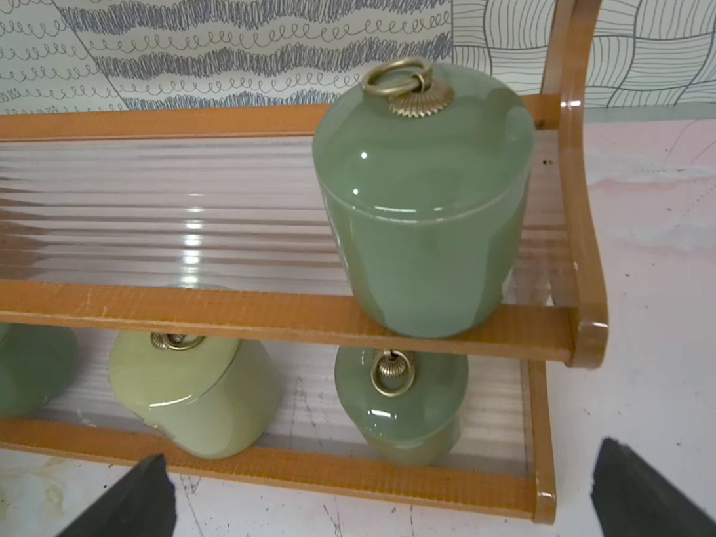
gripper-frame offset to the sage green canister at (423, 141)? Tell me briefly.
Answer: About 0.01 m to the right, 0.05 m up and 0.07 m forward.
